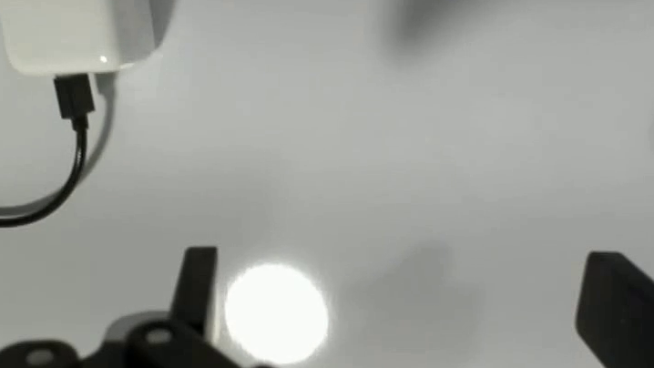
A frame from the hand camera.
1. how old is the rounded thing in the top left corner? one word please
unknown
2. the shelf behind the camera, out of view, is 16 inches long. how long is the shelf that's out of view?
16 inches
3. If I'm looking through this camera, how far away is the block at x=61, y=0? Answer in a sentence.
The range from the camera to the block at x=61, y=0 is 20.5 cm.
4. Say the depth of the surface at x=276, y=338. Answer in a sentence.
The range from the camera to the surface at x=276, y=338 is 25.6 cm.
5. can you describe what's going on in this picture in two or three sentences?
a mostly bare, pale grey surface is seen from above, with a bright round glare spot near the bottom. a white box with rounded corners sits in the top left with a black cable plugged into it. dark gripper parts show at the bottom left and on the right edge.
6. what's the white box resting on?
a pale grey surface
